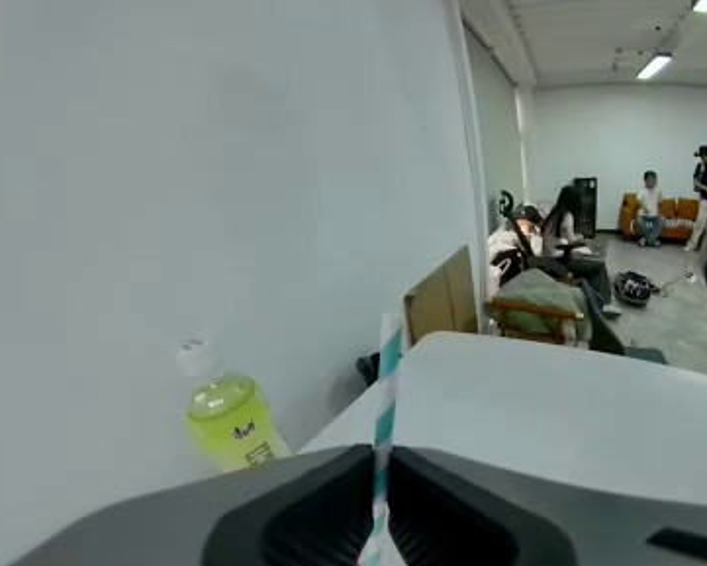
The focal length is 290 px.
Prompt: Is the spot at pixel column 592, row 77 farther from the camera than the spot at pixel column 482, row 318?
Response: yes

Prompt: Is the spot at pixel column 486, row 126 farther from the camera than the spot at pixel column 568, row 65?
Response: no

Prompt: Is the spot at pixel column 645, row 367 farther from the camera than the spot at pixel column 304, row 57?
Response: no

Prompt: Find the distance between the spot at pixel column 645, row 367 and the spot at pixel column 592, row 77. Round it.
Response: 17 feet

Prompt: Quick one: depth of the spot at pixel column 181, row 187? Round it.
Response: 1 foot

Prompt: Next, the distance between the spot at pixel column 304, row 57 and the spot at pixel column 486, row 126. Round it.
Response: 8 feet

